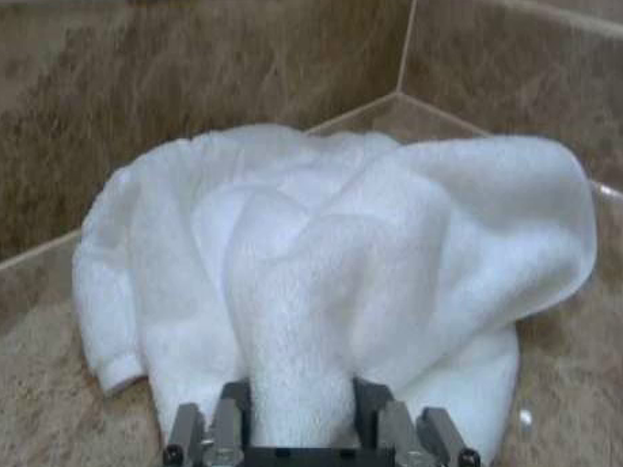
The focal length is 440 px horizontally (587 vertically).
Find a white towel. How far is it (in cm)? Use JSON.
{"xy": [281, 257], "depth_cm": 21.4}
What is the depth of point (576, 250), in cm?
26.5
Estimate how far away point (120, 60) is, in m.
0.293
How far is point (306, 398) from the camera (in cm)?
18.6
